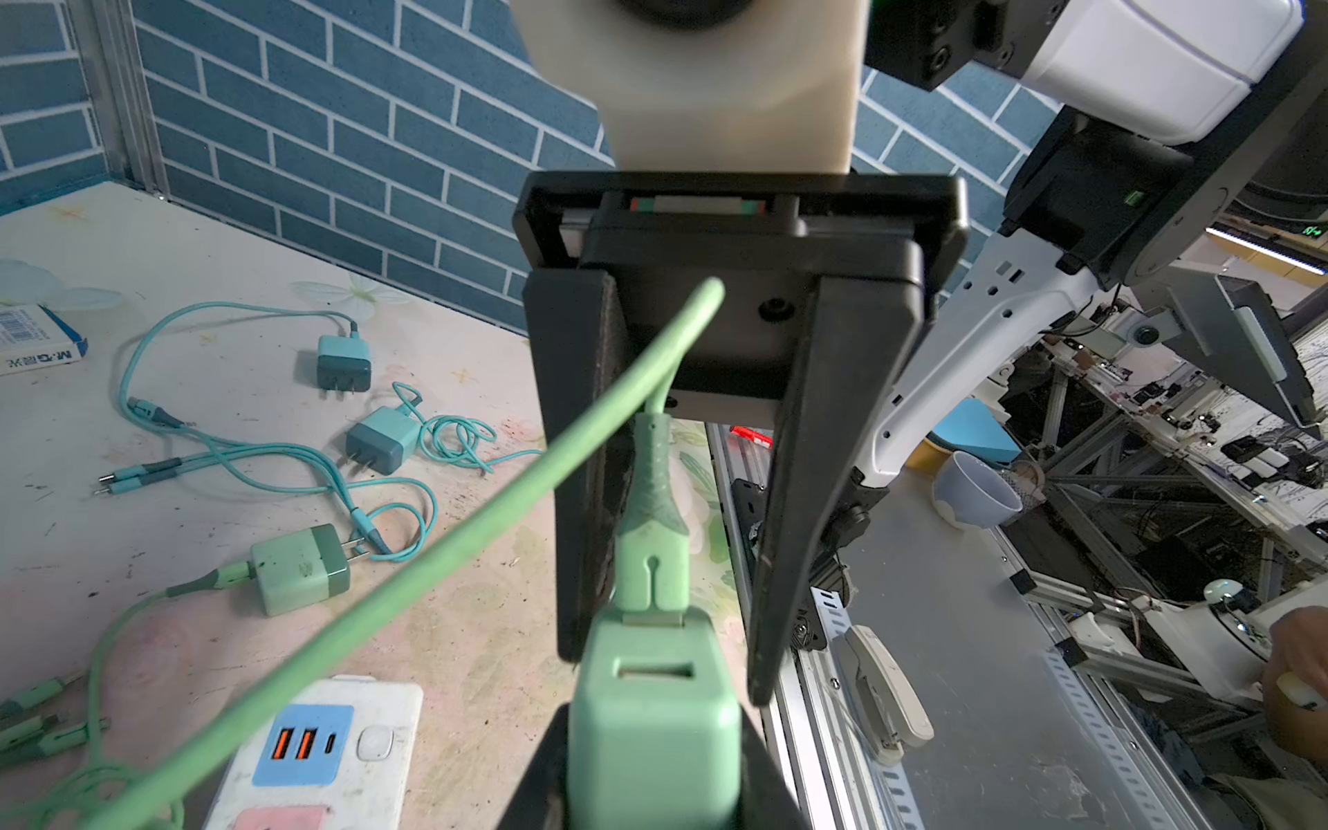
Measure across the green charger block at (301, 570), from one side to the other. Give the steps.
True span ≈ 4.4 cm
Edge pixels: (291, 534), (311, 603)
Apparent span = √((311 − 291)² + (603 − 534)²) = 72 px
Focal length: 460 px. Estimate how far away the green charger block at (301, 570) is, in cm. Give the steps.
Depth = focal length × true span / apparent span = 460 × 4.4 / 72 = 28.1 cm
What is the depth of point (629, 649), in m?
0.081
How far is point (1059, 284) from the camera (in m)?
0.302
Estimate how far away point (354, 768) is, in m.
0.236
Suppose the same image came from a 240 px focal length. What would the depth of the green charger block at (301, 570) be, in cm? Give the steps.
Depth = focal length × true span / apparent span = 240 × 4.4 / 72 = 14.7 cm
